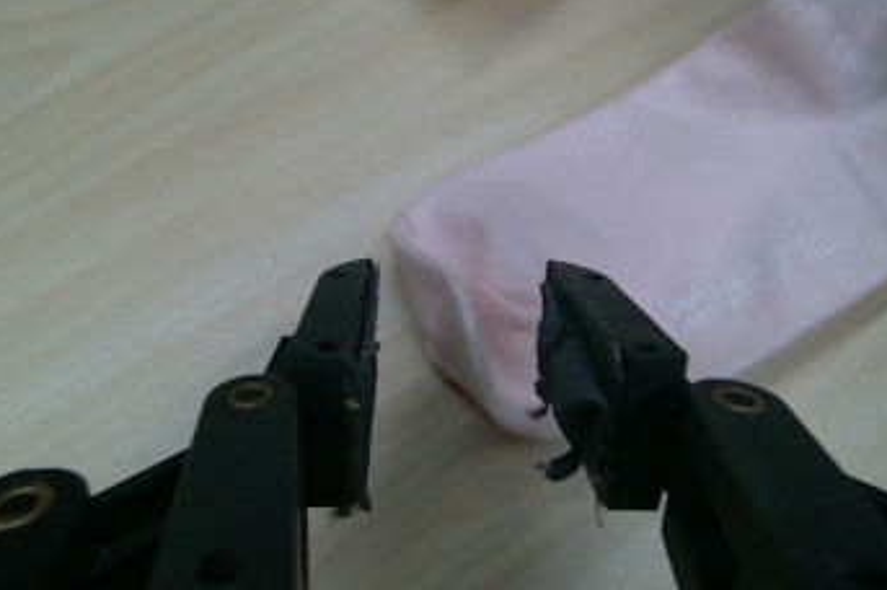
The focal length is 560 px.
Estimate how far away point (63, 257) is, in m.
0.144
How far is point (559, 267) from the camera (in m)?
0.101
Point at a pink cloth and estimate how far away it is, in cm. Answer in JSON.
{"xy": [751, 190], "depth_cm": 14.6}
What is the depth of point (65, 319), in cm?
13.8
